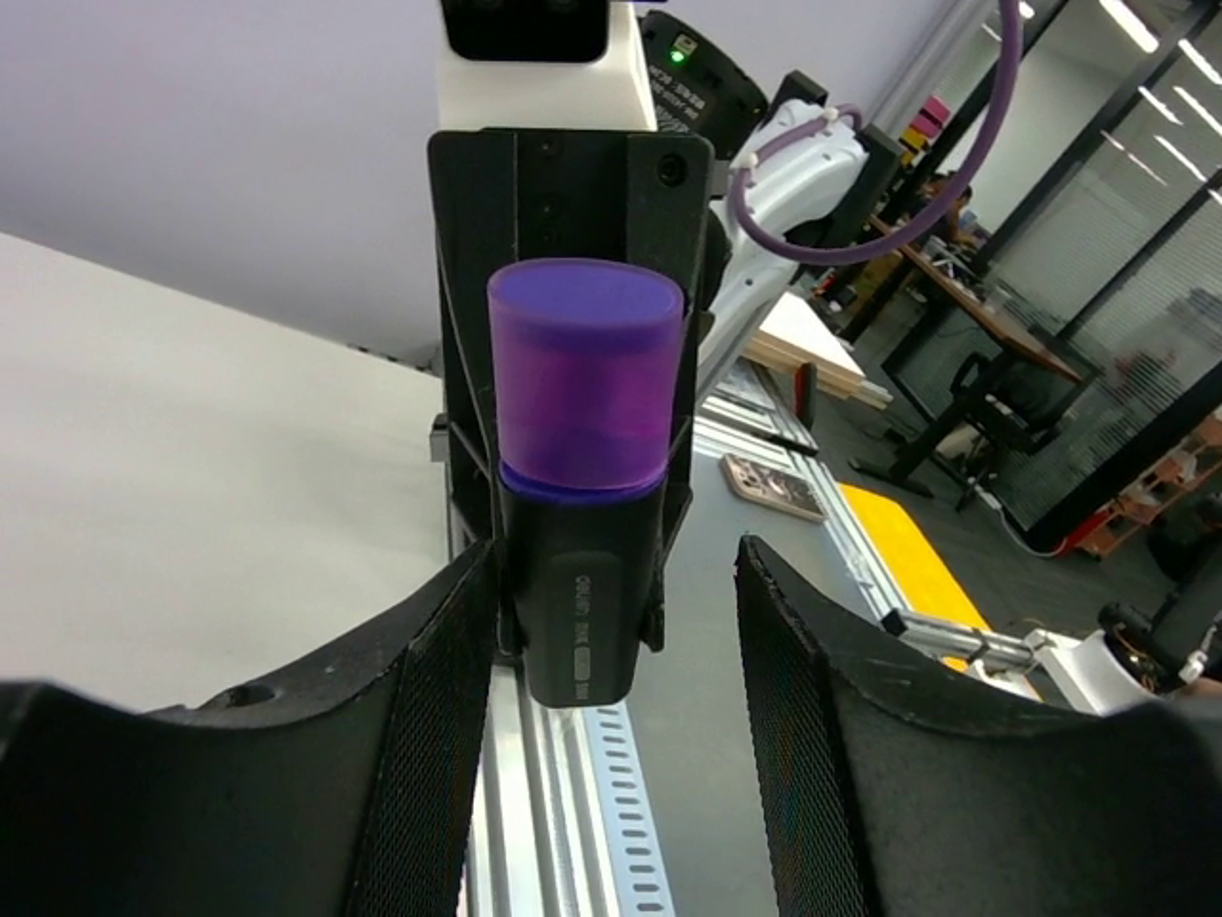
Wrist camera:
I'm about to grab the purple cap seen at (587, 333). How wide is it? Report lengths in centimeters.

Approximately 2.5 cm.

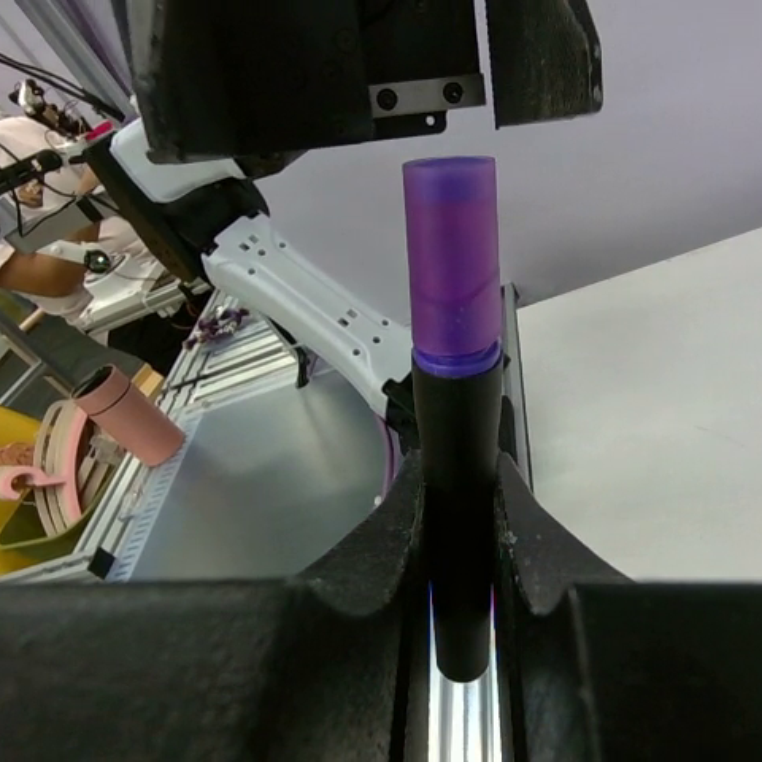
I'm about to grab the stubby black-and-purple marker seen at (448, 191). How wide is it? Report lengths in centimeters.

Approximately 1.4 cm.

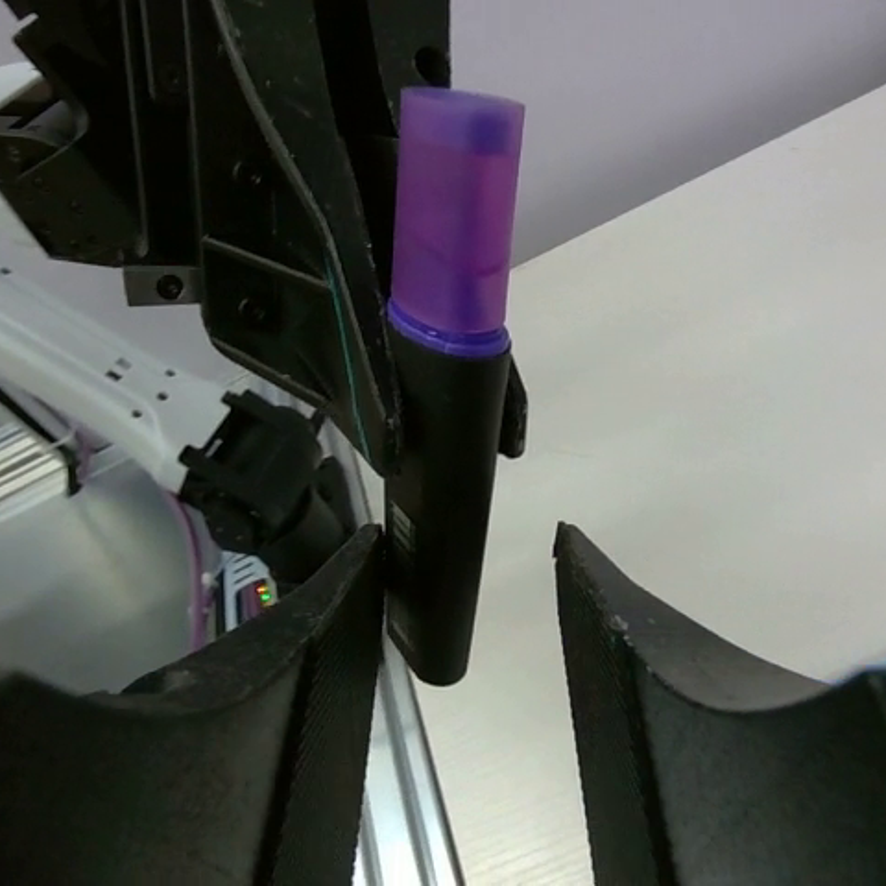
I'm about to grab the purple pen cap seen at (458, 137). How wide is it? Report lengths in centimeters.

Approximately 1.7 cm.

